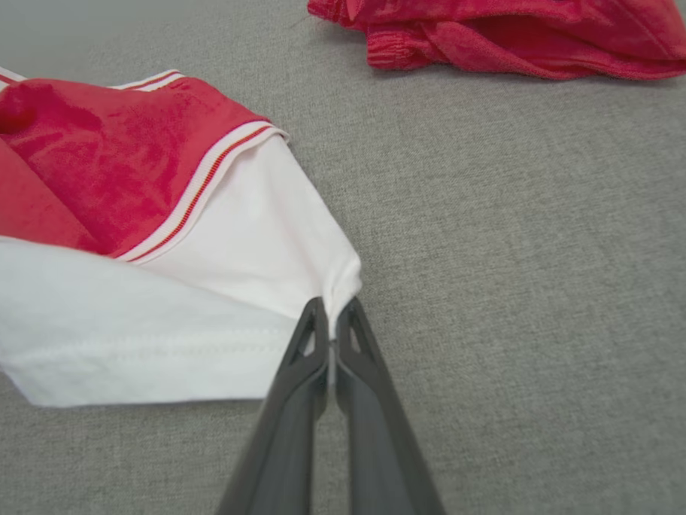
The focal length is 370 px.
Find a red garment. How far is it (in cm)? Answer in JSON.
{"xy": [557, 26], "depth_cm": 14.6}
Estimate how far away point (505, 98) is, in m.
0.16
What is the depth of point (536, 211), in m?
0.13
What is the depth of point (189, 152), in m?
0.17
